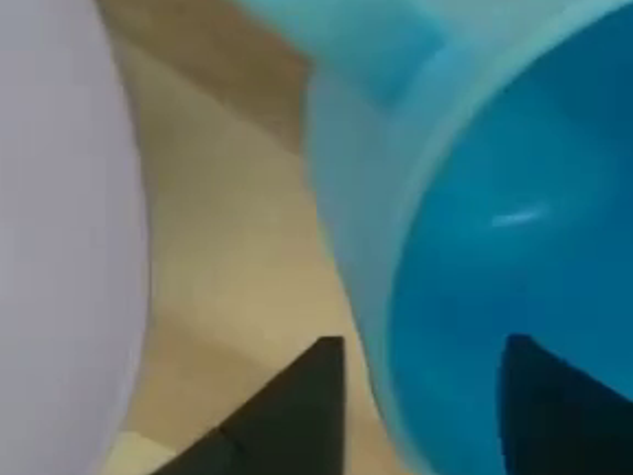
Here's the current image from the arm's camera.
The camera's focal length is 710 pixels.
1. Estimate how far from the lens the spot at pixel (31, 253) is. [cm] Roughly is fine.
It's about 17 centimeters away.
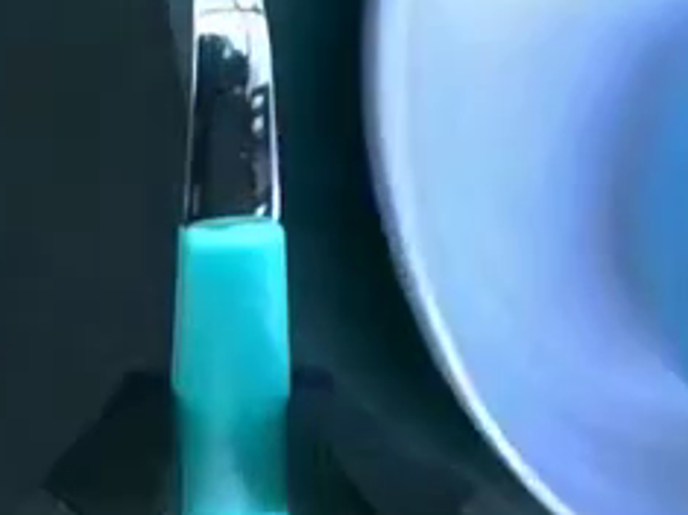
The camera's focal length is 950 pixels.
2. Estimate how far from the lens the spot at pixel (487, 250) is. [cm] Roughly is fine.
It's about 23 centimeters away.
